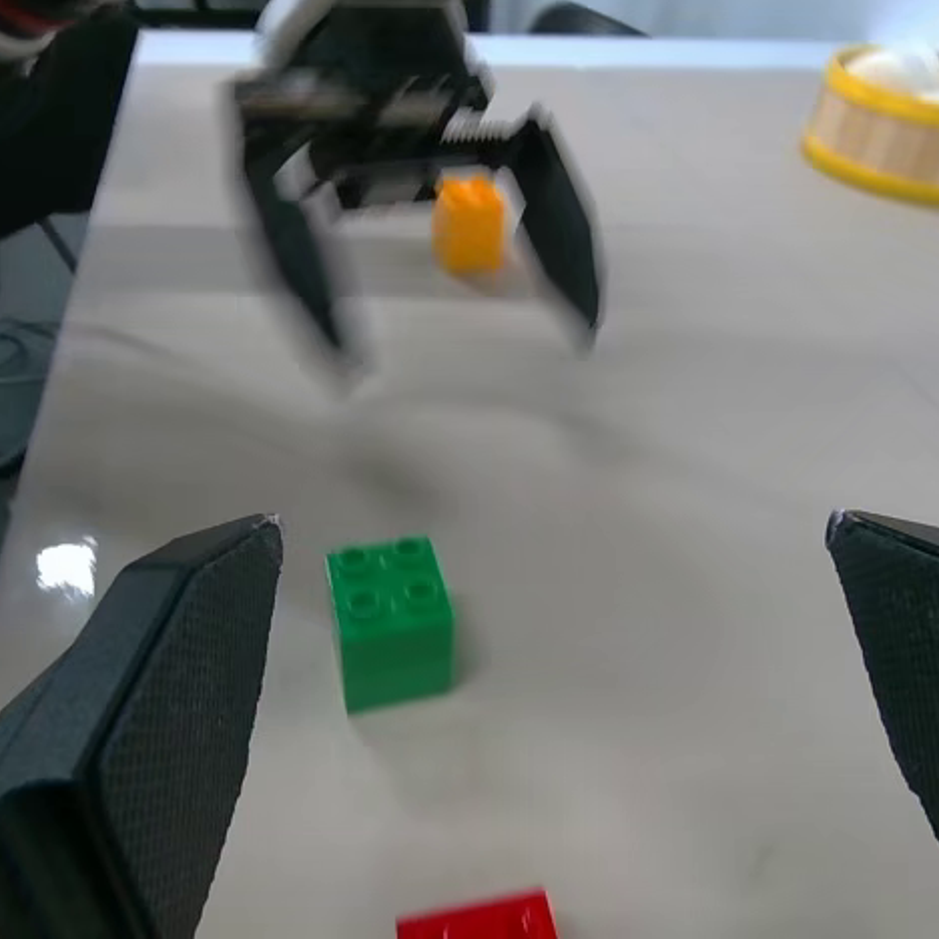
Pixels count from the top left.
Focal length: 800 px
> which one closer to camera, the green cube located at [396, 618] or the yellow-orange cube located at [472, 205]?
the green cube
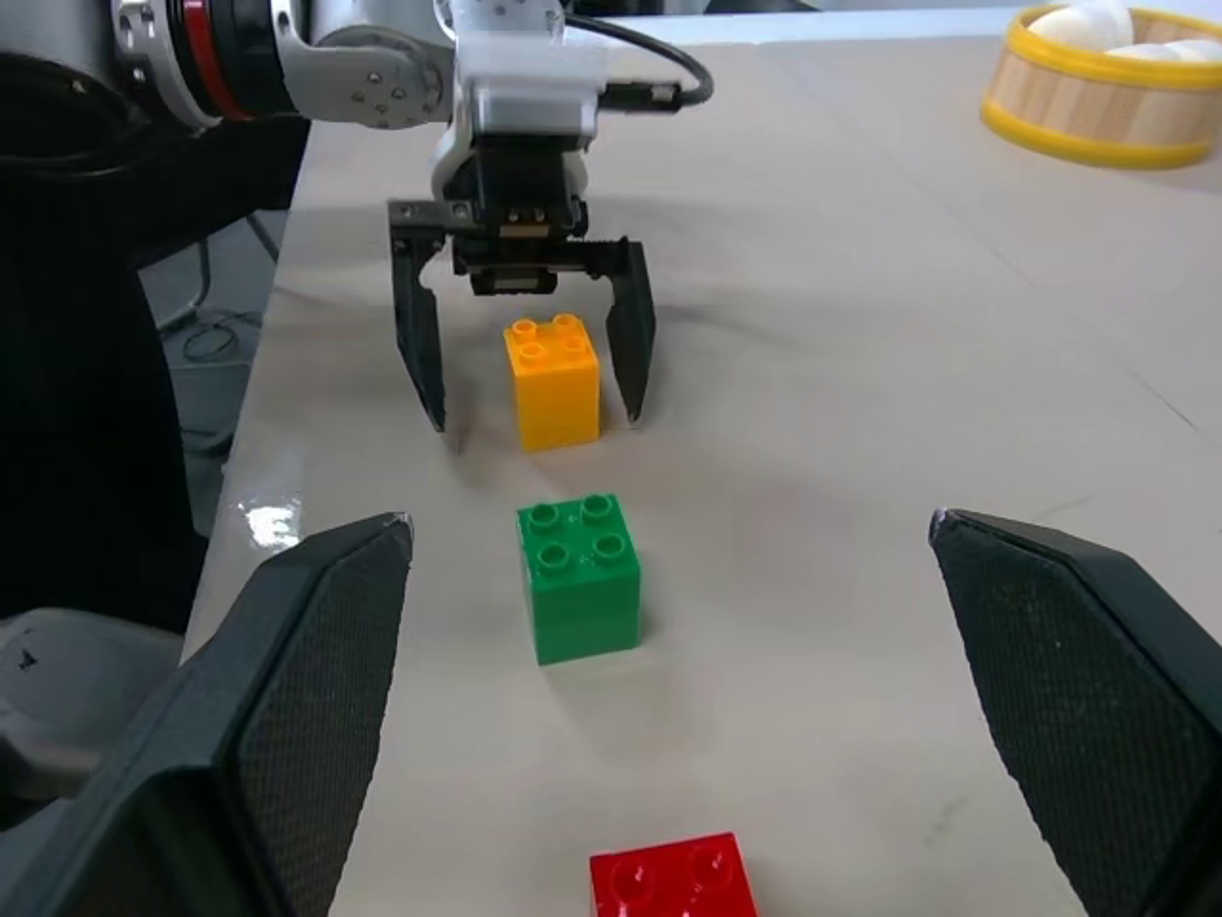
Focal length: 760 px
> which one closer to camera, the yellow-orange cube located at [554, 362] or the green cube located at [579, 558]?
the green cube
